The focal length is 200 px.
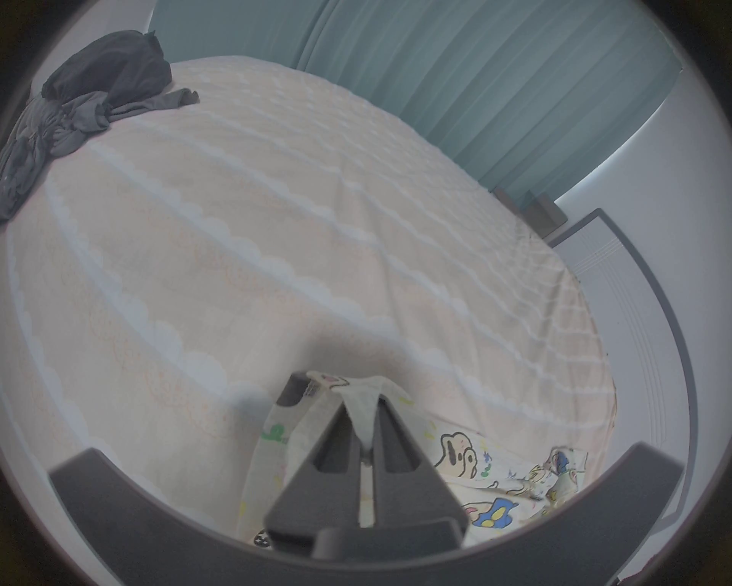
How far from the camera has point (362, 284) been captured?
15.5 centimetres

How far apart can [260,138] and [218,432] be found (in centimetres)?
29.4

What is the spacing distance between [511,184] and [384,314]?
1491mm

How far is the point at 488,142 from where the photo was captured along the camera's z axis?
83.2cm

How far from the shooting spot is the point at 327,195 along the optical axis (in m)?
0.190

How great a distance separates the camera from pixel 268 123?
0.216 m

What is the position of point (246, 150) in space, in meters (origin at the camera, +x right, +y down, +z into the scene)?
(-0.131, -0.157, 0.169)

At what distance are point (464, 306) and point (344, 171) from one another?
8.89 inches

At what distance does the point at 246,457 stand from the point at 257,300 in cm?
8.8

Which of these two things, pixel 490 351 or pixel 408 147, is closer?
pixel 490 351

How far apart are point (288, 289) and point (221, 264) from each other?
0.047 m

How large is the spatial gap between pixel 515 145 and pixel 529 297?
1094 millimetres

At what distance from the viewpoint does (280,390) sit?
95 mm

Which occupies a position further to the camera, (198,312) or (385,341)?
(385,341)

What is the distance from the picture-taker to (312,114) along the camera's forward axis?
0.972 ft

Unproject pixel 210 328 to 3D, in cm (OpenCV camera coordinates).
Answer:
(-8.6, 2.0, 9.1)

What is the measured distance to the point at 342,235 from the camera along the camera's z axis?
171 mm

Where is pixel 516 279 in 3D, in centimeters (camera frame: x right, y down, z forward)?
(33.7, -2.9, 37.2)

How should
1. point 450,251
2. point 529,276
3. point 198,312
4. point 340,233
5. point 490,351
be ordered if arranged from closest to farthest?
1. point 198,312
2. point 340,233
3. point 490,351
4. point 450,251
5. point 529,276

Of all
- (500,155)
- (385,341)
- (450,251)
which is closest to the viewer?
(385,341)

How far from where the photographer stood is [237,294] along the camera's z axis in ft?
0.352

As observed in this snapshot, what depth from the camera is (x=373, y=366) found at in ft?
0.414

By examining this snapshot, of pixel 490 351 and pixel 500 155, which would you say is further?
pixel 500 155
